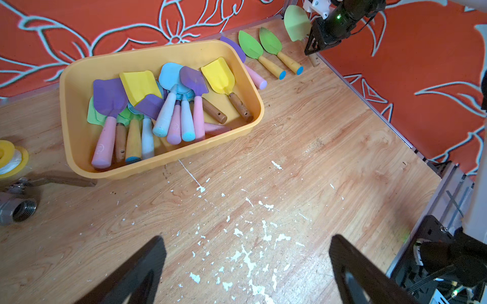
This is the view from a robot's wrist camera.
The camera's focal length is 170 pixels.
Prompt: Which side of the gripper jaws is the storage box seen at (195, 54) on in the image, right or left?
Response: left

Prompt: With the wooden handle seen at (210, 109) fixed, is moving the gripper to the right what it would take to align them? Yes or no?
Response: no

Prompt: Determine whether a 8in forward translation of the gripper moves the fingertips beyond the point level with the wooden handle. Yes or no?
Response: no

